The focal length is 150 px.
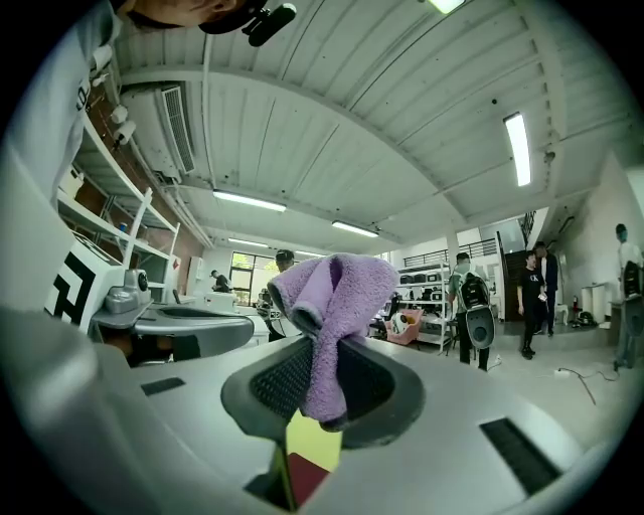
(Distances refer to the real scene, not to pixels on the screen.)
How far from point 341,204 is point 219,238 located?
4.494 meters

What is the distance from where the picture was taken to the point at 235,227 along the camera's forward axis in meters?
4.337

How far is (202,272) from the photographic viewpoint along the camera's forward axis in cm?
456.3

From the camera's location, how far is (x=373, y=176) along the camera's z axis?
235.3 centimetres

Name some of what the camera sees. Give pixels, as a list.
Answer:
- purple cloth (337, 282)

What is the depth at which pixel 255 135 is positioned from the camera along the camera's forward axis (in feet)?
5.352

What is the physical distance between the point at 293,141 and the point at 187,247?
4.515 meters

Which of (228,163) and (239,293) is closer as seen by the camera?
(228,163)

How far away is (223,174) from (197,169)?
53.6cm

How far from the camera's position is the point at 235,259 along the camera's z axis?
498.8 cm

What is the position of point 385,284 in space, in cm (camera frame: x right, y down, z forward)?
(4.5, 1.9, 10.8)

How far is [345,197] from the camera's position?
9.877ft

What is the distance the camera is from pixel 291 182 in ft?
8.640

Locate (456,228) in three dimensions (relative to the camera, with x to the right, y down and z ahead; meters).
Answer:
(3.514, -0.809, 3.262)

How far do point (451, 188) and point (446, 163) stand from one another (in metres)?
0.508

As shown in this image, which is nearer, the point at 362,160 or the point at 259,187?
the point at 362,160

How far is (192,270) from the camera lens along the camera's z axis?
13.234 feet

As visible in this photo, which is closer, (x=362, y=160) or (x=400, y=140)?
(x=400, y=140)
